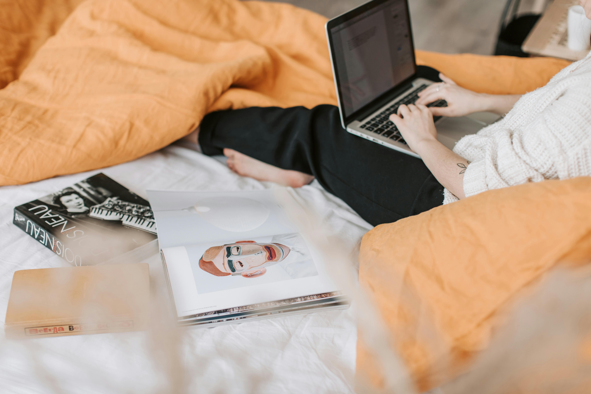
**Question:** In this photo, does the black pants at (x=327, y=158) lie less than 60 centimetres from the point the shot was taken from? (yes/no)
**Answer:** No.

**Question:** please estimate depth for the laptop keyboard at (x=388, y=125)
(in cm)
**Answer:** 106.8

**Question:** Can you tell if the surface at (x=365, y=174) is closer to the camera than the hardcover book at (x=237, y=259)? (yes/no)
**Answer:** No.

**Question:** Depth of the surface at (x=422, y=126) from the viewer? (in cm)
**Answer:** 96.8

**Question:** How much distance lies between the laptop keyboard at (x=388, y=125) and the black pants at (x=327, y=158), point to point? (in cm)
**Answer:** 14.8

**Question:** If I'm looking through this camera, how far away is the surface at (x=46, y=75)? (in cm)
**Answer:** 115.2

